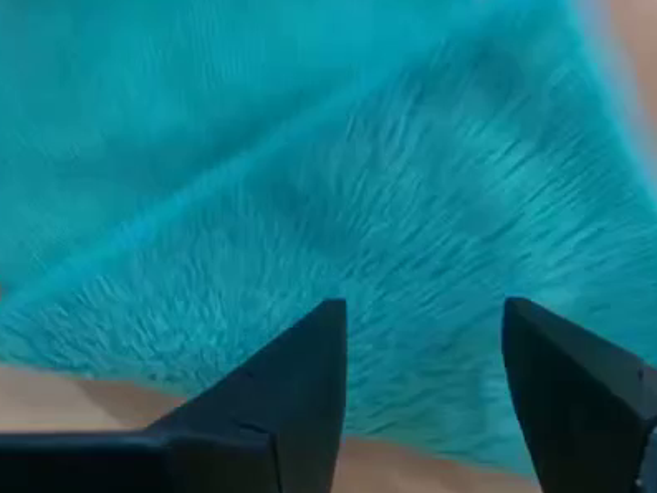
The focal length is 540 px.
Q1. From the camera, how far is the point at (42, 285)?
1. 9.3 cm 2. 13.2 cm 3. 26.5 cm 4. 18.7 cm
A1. 2

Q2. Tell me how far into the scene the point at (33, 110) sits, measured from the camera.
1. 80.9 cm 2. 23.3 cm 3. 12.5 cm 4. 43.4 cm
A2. 3

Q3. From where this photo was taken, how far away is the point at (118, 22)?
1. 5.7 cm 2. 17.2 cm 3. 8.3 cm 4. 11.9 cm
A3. 4

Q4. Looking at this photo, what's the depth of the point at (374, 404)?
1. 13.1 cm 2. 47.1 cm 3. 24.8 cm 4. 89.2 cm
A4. 1

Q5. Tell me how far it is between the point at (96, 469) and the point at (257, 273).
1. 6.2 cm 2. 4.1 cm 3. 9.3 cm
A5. 3

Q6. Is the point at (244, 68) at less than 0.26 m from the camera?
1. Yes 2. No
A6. 1

